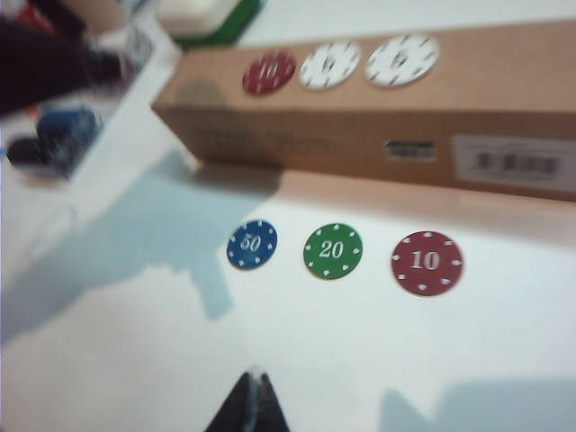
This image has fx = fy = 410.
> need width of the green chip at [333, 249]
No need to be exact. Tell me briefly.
The span of the green chip at [333, 249] from edge to edge is 4 cm.
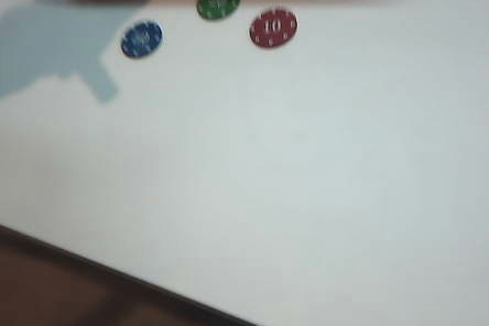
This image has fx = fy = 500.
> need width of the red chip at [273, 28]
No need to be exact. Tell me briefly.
The span of the red chip at [273, 28] from edge to edge is 4 cm.
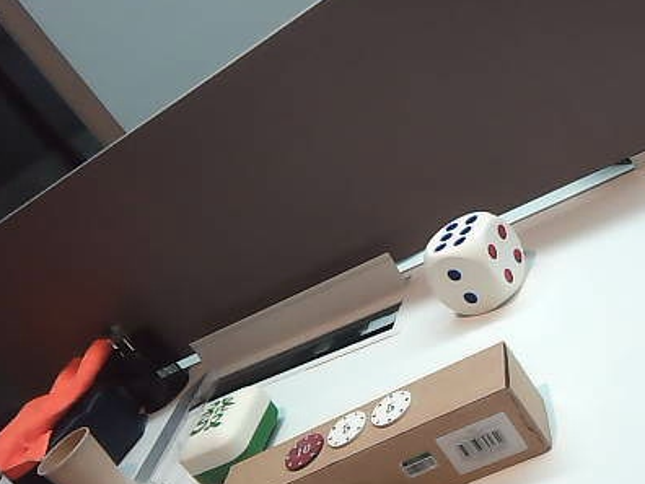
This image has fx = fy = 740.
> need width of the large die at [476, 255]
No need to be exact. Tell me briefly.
The span of the large die at [476, 255] from edge to edge is 11 cm.
